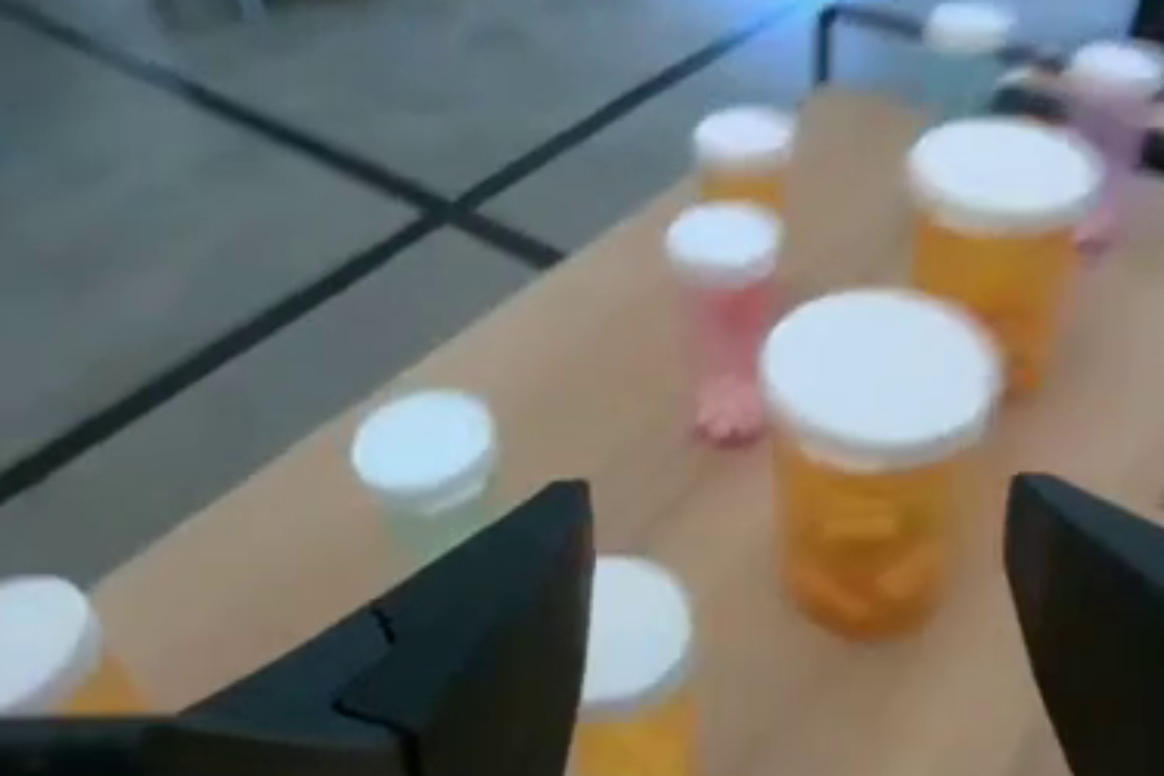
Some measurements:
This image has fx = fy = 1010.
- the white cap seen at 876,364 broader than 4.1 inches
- No
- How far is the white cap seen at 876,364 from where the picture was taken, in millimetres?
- 195 millimetres from the camera.
